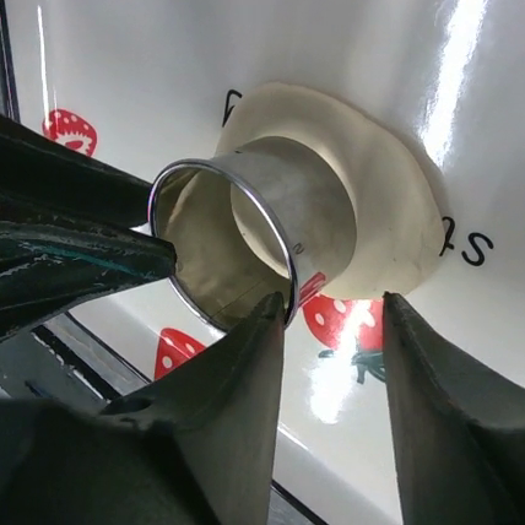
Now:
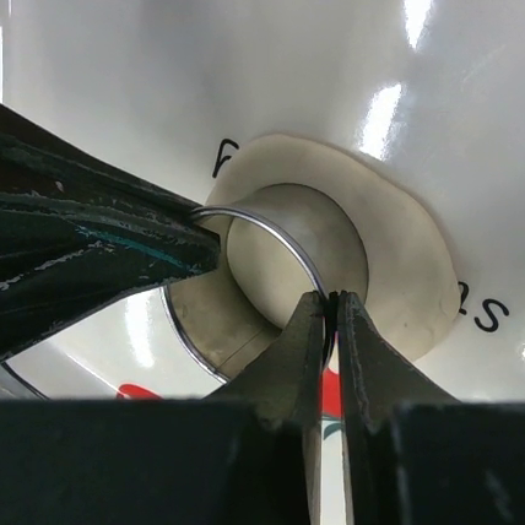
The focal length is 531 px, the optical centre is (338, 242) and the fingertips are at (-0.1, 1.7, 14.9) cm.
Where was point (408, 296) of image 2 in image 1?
[395, 232]
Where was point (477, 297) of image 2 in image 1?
[463, 231]
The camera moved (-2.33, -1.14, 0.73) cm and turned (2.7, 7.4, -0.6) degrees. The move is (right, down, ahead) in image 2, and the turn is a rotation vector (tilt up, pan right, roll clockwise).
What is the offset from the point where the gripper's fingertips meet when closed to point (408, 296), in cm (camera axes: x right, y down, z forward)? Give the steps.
In image 1: (395, 232)
Lens distortion: small
Without the rotation = (395, 232) rotated by (-2.7, -7.4, 0.6) degrees = (326, 257)
Disparity in x = 326 - 408 = -82 px
Pixels from centre = 326 - 338 = -12 px
Depth = (focal length · move right - pixels from centre · move ahead) / disparity = (531 · (-2.33) - (-12) · 0.73) / (-82) = (-1237.23 - (-8.76)) / (-82) = -1228.47 / (-82) = 15.0 cm
Right of the camera = (x - centre x) · depth / focal length = (408 - 338) · 15.0 / 531 = 2.0 cm
Down from the camera = (y - centre y) · depth / focal length = (296 - 242) · 15.0 / 531 = 1.5 cm
Offset = (right, down, depth) - fingertips = (2.0, 1.5, 15.0) - (-0.1, 1.7, 14.9) = (2.1, -0.2, 0.1) cm
Is that point where the fingertips would close? maybe
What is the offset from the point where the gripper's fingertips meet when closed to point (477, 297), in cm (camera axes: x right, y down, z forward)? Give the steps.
In image 1: (463, 231)
Lens distortion: small
Without the rotation = (463, 231) rotated by (-2.7, -7.4, 0.6) degrees = (392, 257)
Disparity in x = 392 - 477 = -85 px
Pixels from centre = 392 - 338 = 54 px
Depth = (focal length · move right - pixels from centre · move ahead) / disparity = (531 · (-2.33) - 54 · 0.73) / (-85) = (-1237.23 - 39.42) / (-85) = -1276.65 / (-85) = 15.0 cm
Right of the camera = (x - centre x) · depth / focal length = (477 - 338) · 15.0 / 531 = 3.9 cm
Down from the camera = (y - centre y) · depth / focal length = (297 - 242) · 15.0 / 531 = 1.6 cm
Offset = (right, down, depth) - fingertips = (3.9, 1.6, 15.0) - (-0.1, 1.7, 14.9) = (4.0, -0.1, 0.1) cm
Is that point where the fingertips would close? maybe
